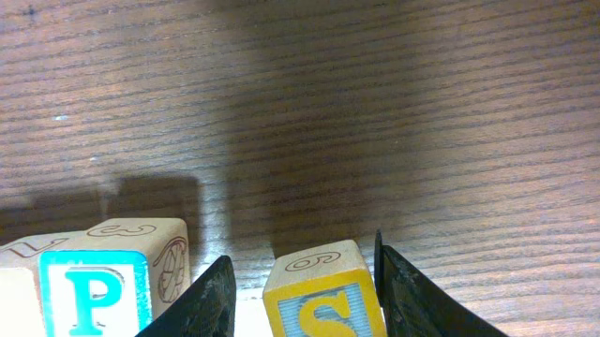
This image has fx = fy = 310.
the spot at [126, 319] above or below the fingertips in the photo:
below
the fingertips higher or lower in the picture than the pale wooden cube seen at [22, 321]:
higher
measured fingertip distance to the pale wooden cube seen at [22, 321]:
3.0 inches
